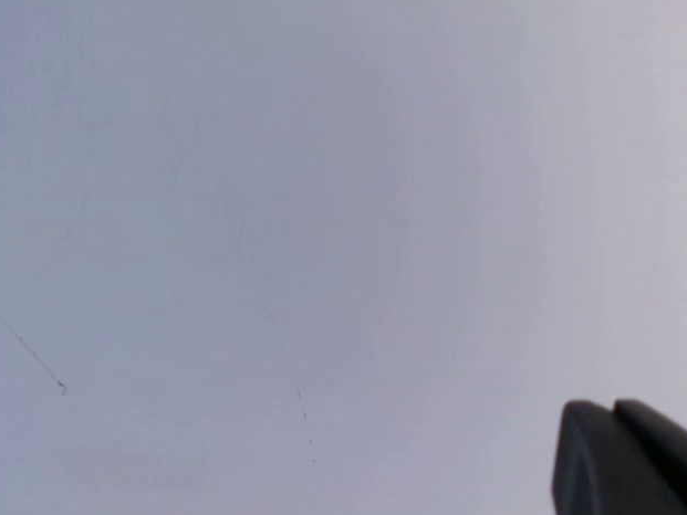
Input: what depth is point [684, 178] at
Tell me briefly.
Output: About 0.511 metres.
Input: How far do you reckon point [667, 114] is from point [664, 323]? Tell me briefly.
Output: Best guess: 0.159 metres.
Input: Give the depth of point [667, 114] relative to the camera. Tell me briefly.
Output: Approximately 0.504 metres.
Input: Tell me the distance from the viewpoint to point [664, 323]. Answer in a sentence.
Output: The camera is 0.526 metres from point [664, 323].
